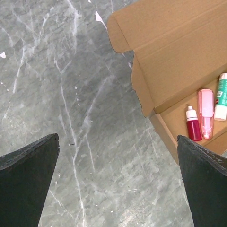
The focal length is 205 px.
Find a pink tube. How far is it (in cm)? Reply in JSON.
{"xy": [205, 112], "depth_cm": 34.1}
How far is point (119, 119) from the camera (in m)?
0.34
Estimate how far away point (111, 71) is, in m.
0.35
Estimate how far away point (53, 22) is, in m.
0.36
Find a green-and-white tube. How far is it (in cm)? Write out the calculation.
Pixel: (222, 94)
Endpoints: (219, 120), (226, 73)
Apparent size = √((226 − 219)² + (120 − 73)²) = 48 px
Actual size ≈ 8.4 cm
Distance from the camera = focal length × actual size ÷ apparent size = 205 × 8.4 ÷ 48 = 35.9 cm
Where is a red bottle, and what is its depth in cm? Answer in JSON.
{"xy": [193, 128], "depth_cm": 33.0}
